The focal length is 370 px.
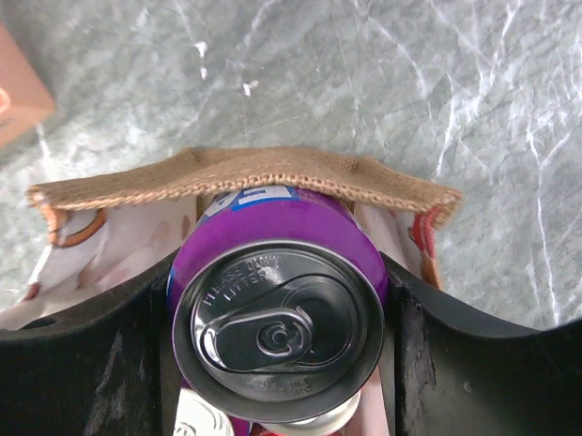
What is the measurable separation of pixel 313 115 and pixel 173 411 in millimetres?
200

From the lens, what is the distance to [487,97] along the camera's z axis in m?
0.24

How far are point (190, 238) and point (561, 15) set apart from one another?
0.28 meters

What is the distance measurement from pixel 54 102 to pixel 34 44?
1.58 inches

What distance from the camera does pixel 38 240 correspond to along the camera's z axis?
0.943ft

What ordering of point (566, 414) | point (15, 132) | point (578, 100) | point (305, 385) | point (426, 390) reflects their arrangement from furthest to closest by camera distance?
point (15, 132) → point (578, 100) → point (305, 385) → point (426, 390) → point (566, 414)

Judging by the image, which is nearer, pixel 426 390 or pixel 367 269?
pixel 426 390

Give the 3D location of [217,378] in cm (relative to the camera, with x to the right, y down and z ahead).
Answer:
(-2.0, 4.3, 9.9)

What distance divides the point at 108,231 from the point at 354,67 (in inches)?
7.27

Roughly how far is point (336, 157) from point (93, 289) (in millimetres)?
168

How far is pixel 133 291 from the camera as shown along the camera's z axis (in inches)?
3.84

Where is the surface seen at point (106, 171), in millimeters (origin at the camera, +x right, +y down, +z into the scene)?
(-135, -34, 272)

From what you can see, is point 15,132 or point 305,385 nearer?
point 305,385

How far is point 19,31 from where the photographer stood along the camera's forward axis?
25.5cm

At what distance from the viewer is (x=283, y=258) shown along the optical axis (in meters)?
0.09

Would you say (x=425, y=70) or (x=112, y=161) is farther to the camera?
(x=112, y=161)

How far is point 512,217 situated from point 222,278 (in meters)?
0.24

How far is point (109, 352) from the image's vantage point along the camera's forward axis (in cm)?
7.1

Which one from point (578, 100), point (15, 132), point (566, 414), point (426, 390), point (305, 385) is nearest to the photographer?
point (566, 414)

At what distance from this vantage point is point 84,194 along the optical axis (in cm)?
12.7

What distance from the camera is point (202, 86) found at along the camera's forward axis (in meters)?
0.26

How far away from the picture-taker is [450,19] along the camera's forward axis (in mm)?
235

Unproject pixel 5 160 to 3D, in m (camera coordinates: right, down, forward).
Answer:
(-0.211, -0.042, 0.275)
